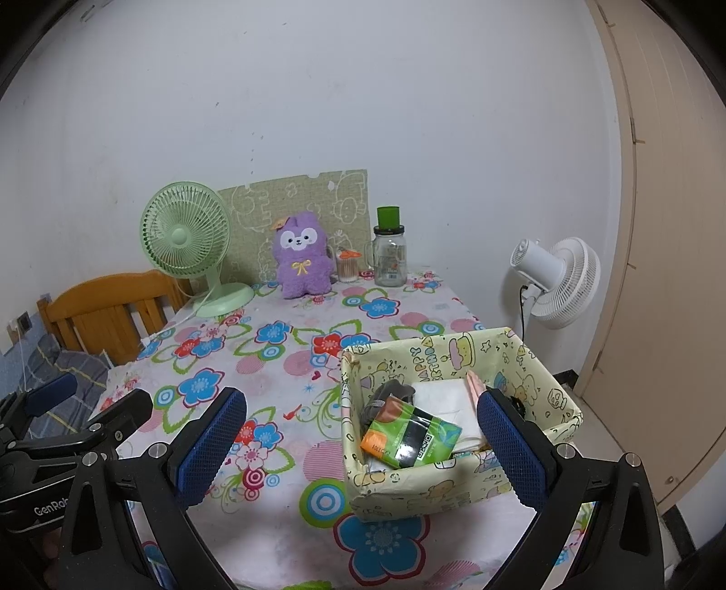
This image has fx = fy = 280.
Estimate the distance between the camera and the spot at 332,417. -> That's 0.326 m.
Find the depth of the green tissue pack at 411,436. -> I'd estimate 0.213 m.
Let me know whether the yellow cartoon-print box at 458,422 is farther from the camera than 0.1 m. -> Yes
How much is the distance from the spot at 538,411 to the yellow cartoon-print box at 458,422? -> Around 0.084 m, point to point.
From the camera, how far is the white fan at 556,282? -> 0.644 m.
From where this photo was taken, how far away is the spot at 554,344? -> The spot at 554,344 sits about 1.011 m away.
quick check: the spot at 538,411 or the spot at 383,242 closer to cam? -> The spot at 538,411, I think.
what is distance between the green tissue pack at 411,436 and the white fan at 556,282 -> My estimate is 0.691 m.
